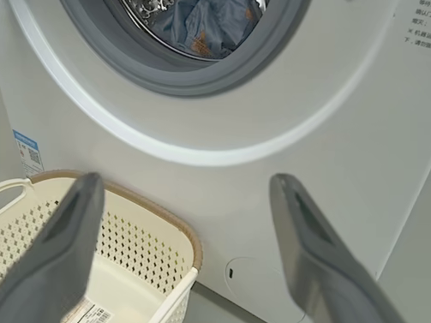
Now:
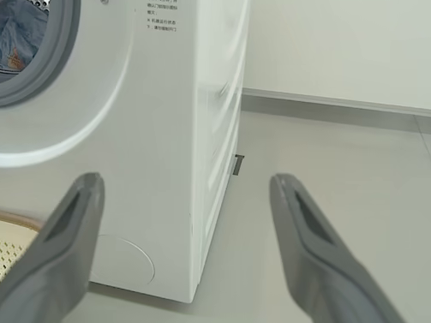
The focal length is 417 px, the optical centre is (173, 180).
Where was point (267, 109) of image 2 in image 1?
out of view
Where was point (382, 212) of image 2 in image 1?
out of view
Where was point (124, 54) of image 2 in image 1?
[355, 65]
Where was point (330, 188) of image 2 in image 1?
out of view
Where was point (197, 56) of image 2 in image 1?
out of view
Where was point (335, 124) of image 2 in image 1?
out of view
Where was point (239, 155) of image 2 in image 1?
hidden
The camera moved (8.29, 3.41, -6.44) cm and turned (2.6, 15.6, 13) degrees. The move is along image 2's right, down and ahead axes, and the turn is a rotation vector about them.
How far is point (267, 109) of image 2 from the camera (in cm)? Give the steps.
Same point in image 1: out of view, so can't triangulate
Depth by eye ≈ 125.5 cm
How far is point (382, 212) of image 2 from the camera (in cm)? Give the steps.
Same point in image 1: out of view, so can't triangulate
Depth by eye ≈ 86.7 cm
